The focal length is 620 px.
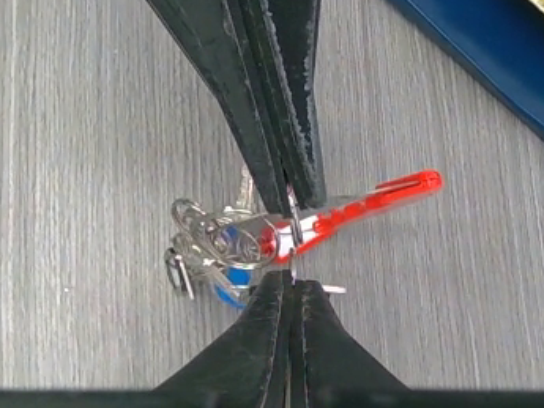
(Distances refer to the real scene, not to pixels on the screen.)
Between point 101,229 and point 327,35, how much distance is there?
0.560 ft

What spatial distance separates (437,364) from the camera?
0.342 m

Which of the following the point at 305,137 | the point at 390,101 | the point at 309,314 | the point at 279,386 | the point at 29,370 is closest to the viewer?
the point at 279,386

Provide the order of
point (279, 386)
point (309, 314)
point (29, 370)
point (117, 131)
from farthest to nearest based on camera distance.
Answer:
point (117, 131)
point (29, 370)
point (309, 314)
point (279, 386)

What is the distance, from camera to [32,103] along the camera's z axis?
335 mm

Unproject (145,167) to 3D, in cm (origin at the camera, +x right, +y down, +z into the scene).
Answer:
(-6.8, -1.9, 33.7)

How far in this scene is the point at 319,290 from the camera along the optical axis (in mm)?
133

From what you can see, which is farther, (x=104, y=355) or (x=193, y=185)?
(x=193, y=185)

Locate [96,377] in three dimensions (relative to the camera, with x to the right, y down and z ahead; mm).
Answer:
(-89, 88, 315)

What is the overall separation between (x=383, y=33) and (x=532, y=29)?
0.325 ft

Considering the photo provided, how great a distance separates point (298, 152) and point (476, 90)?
0.269m

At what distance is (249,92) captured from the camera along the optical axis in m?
0.128

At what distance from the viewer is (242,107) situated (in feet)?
0.429

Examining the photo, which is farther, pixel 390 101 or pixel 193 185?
pixel 390 101

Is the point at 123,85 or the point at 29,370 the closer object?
the point at 29,370

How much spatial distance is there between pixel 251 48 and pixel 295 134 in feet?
0.075

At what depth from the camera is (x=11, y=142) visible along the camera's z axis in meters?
0.330

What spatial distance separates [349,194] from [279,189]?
0.210 meters

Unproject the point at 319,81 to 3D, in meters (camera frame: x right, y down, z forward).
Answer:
(0.028, -0.071, 0.361)

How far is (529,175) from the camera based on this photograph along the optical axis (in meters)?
0.370

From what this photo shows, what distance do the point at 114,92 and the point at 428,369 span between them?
232mm

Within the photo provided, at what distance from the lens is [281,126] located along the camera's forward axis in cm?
13.6

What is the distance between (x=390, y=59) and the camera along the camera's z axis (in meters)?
0.370
